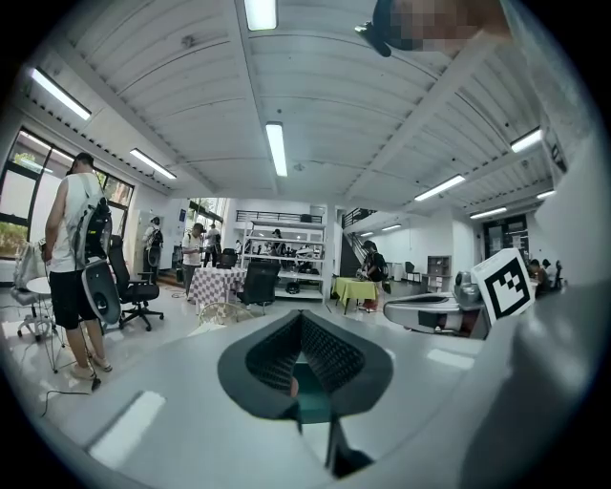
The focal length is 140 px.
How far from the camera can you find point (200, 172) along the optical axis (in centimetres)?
291.3

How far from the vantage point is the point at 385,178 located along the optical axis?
2.80 meters

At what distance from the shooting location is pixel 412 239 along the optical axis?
15.348 feet

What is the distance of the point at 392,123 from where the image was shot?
4.715ft

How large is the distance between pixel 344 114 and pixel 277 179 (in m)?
2.16

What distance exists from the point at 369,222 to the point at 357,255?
1394 millimetres

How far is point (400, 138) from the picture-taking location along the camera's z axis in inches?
60.68

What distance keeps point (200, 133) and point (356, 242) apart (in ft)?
18.62

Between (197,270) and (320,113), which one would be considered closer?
(320,113)

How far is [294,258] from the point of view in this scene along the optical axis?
3.23 metres

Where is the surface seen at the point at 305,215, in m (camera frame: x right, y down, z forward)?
(0.085, -0.664, 3.483)

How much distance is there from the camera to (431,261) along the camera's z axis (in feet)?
12.83

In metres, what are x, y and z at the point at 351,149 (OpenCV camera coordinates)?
(0.837, -1.580, 2.129)

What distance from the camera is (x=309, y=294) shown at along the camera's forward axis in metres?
3.40

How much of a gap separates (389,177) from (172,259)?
6.66 meters

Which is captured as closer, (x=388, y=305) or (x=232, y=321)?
(x=388, y=305)

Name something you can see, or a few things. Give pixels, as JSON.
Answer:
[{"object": "green box", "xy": [312, 406]}, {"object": "person", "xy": [70, 258]}]
